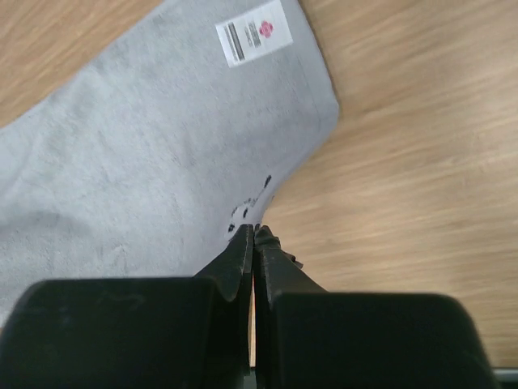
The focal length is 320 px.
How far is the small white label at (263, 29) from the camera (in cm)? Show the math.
Physical size: about 5.0 cm
Opposite edges: (223, 46), (286, 20)
Size in the image = sqrt((286 - 223)^2 + (46 - 20)^2) = 68 px
Depth = focal length * physical size / size in the image = 320 * 5.0 / 68 = 23.5 cm
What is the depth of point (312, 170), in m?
0.24
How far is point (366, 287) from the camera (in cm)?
26.1
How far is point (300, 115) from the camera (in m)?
0.23
